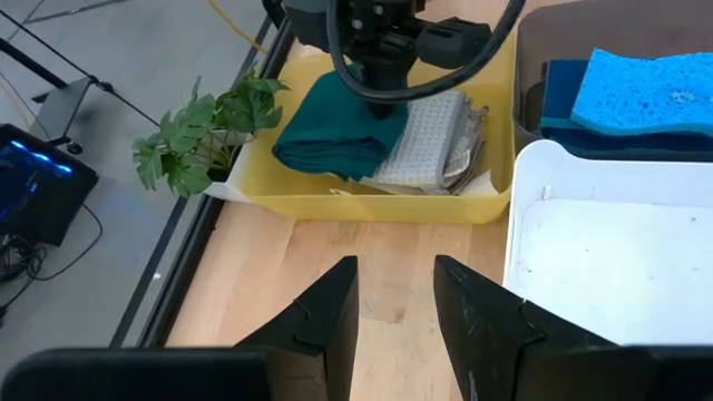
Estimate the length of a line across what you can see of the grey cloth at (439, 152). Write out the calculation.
Real span ≈ 6.6 cm
Edge pixels: (405, 131), (465, 168)
Apparent span = sqrt((465 - 405)^2 + (168 - 131)^2) = 70 px
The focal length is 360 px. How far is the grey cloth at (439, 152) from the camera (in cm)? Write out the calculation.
Distance from the camera = focal length * real span / apparent span = 360 * 6.6 / 70 = 33.9 cm
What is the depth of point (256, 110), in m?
0.359
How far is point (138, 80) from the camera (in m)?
2.463
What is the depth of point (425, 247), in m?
0.334
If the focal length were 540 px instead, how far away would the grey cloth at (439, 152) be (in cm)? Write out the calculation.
Distance from the camera = focal length * real span / apparent span = 540 * 6.6 / 70 = 50.9 cm
